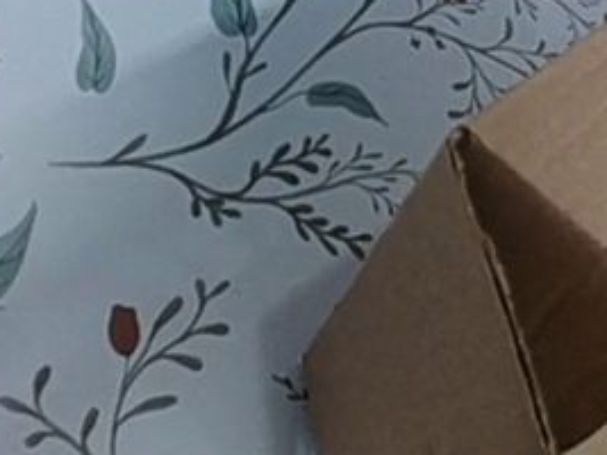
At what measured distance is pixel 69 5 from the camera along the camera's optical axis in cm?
18.1

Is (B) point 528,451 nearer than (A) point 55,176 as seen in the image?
Yes

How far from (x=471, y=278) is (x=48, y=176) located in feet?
0.33

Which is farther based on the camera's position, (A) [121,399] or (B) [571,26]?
(B) [571,26]

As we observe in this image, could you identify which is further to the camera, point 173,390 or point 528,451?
point 173,390

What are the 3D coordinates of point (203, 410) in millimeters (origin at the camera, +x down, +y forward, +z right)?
(42, 175, -23)

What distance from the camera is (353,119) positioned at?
21.8cm

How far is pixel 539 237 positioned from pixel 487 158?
1.5cm

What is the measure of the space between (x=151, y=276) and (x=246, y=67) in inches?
2.53

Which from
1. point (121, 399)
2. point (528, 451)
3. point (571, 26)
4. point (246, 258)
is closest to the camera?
point (528, 451)

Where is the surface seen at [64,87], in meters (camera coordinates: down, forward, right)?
(-0.032, 0.176, -0.057)

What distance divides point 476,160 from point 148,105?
9.7cm

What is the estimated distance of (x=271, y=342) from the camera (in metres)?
0.19

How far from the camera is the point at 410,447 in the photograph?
138mm

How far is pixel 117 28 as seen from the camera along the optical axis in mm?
187

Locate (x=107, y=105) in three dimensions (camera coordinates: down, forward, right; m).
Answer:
(-0.028, 0.181, -0.047)

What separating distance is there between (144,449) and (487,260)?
0.09m

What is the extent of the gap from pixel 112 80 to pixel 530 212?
0.366 ft

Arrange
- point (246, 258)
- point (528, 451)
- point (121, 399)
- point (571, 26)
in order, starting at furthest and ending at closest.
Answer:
point (571, 26) > point (246, 258) > point (121, 399) > point (528, 451)

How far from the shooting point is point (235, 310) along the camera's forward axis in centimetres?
18.5

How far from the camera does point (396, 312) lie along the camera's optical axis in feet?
0.46

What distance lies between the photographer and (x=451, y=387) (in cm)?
12.4

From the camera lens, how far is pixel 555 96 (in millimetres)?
125
